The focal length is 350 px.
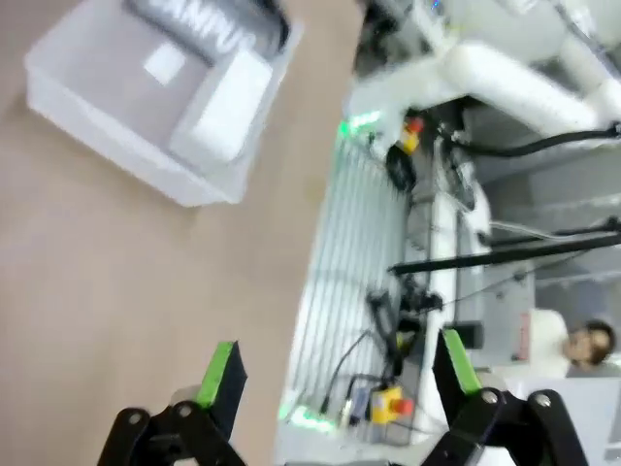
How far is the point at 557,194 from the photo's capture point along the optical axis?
1952 mm

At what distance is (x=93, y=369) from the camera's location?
0.242 m

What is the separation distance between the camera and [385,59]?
1.784 metres

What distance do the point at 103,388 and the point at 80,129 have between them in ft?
0.721

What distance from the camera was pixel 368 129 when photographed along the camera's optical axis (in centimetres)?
83.4

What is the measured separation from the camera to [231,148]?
305 mm

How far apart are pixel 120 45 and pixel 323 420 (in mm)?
680

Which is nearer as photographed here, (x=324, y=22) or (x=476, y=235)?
(x=324, y=22)

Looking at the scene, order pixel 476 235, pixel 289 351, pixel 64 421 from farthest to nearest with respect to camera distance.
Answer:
pixel 476 235, pixel 289 351, pixel 64 421

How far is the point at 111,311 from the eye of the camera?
0.264 meters

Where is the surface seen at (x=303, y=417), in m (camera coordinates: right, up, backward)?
(-0.014, -0.326, -0.583)

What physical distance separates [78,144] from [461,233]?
1090mm

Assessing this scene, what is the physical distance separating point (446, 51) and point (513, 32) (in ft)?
9.272

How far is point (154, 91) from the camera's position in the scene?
321 millimetres

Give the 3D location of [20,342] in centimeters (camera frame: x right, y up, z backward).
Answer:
(-22.5, -8.1, -19.8)

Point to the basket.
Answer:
[117, 146]

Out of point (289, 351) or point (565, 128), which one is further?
point (565, 128)

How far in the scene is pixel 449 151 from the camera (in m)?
1.064
